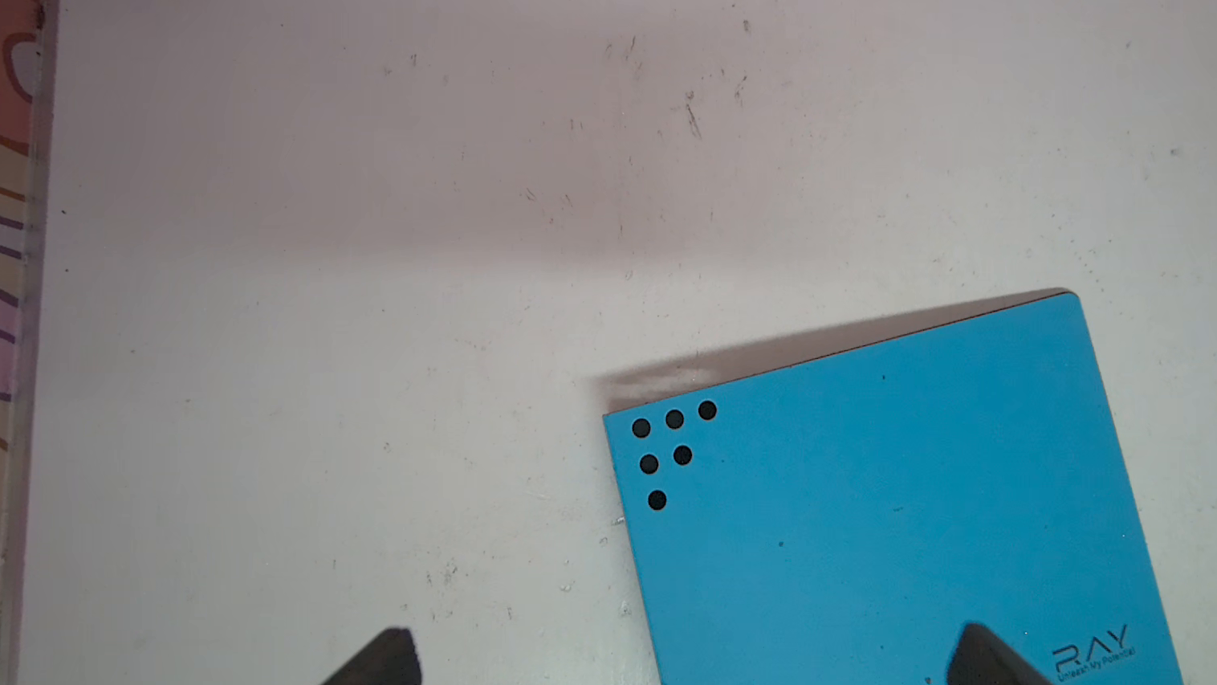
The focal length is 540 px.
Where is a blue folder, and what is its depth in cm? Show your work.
Position in the image: (864, 498)
Endpoints: (660, 680), (1146, 551)
Apparent size = √((1146 − 660)² + (680 − 551)²) = 503 px
Actual size ≈ 22.9 cm
Distance from the camera = focal length × actual size ÷ apparent size = 540 × 22.9 ÷ 503 = 24.6 cm
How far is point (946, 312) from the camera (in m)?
0.260
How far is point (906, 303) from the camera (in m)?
0.259
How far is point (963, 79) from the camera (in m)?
0.267
